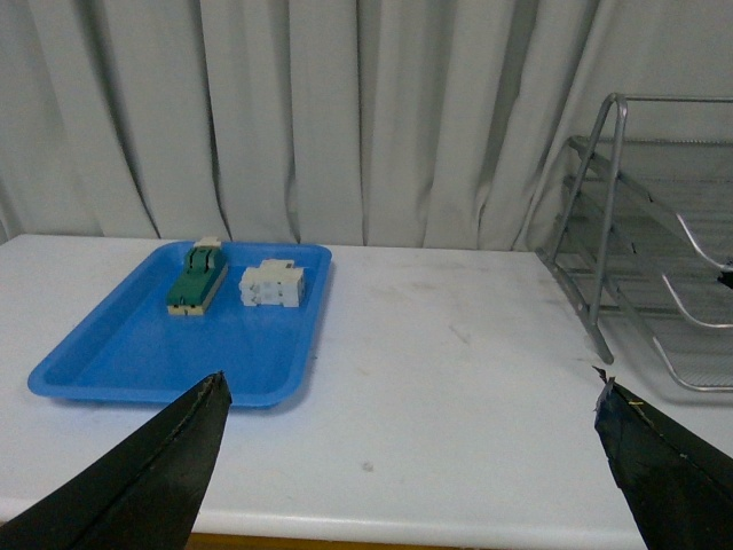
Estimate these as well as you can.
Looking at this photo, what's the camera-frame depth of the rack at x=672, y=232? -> About 40.1 centimetres
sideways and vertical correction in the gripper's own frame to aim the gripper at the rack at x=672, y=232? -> Right: 26.3 centimetres / down: 9.3 centimetres
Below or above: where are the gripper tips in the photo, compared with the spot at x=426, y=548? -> Above
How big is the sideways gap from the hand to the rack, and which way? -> Right: 26.3 centimetres
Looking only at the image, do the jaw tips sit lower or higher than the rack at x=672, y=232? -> Lower
